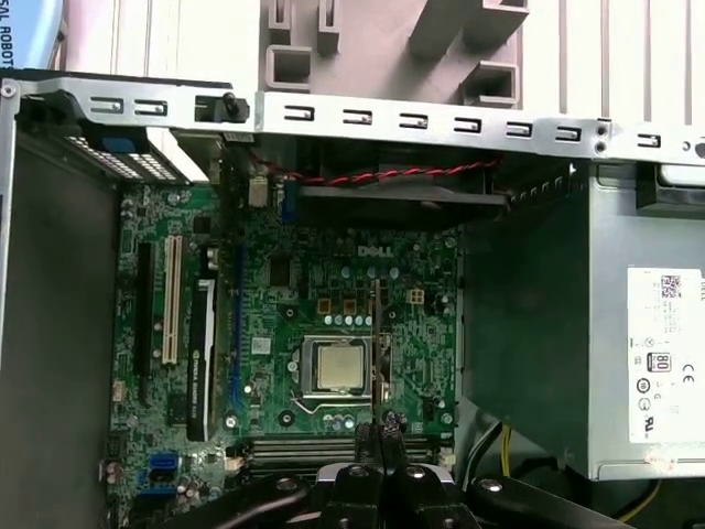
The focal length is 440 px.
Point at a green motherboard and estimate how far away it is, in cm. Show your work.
Pixel: (243, 311)
Endpoints: (114, 351), (455, 363)
Span in the image = sqrt((455 - 114)^2 + (363 - 351)^2) = 341 px
Physical span ≈ 24.3 cm
Depth = focal length * physical span / span in the image = 440 * 24.3 / 341 = 31.4 cm
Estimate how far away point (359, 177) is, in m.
0.175
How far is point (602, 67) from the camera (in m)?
0.367
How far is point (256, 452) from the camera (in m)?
0.304
